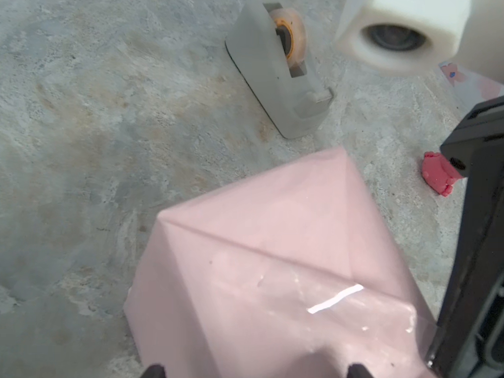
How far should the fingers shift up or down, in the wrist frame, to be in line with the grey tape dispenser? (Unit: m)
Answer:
0.038 metres up
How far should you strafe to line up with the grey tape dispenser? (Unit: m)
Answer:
0.013 metres to the right
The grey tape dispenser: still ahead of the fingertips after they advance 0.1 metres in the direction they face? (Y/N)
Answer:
Y
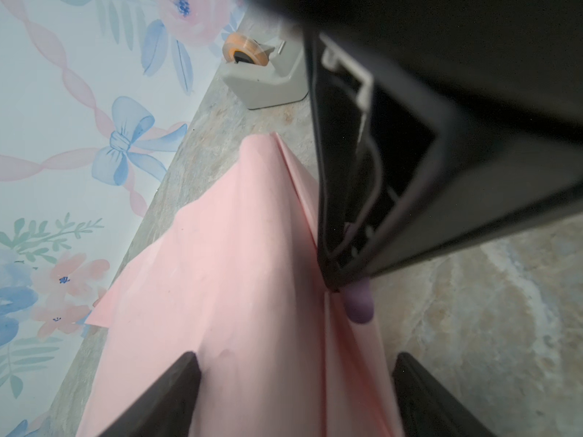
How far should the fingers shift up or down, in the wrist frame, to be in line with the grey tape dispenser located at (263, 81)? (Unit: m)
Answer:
0.095 metres up
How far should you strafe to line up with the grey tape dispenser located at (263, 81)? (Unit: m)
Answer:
0.037 metres to the left
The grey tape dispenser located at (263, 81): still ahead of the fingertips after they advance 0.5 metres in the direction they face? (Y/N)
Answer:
N
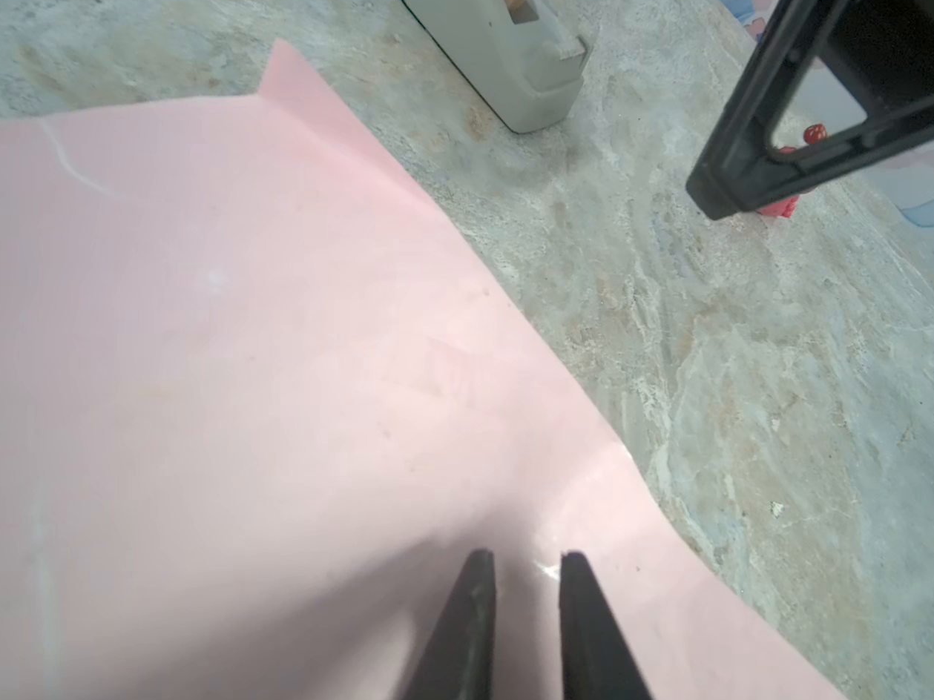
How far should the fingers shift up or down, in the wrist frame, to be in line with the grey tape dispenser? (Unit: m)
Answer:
0.094 metres up
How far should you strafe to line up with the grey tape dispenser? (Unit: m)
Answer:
0.024 metres to the left
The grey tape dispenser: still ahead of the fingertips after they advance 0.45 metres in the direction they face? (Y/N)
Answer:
N
